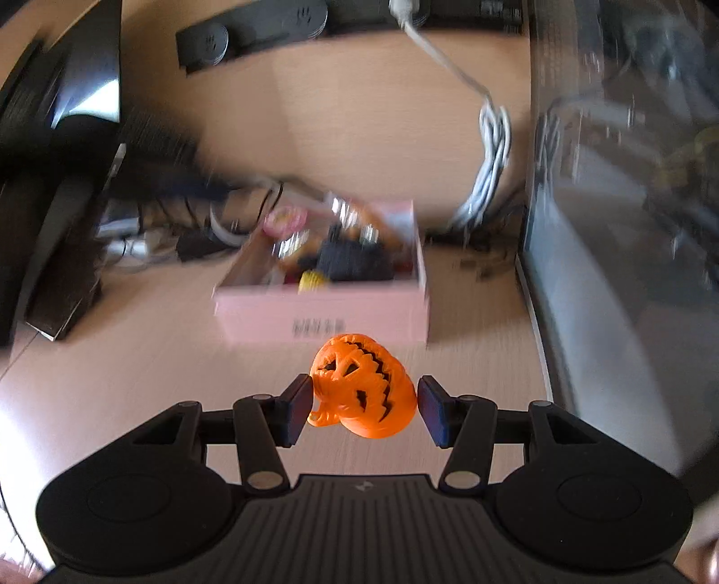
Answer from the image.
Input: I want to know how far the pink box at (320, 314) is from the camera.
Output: 30.3 centimetres.
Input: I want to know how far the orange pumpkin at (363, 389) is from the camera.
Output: 12.1 centimetres.
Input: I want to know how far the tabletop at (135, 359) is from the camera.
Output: 33.3 centimetres.
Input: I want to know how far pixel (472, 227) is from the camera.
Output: 43.1 centimetres.
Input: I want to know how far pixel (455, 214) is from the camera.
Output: 44.3 centimetres.
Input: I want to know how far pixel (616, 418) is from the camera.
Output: 14.1 centimetres.
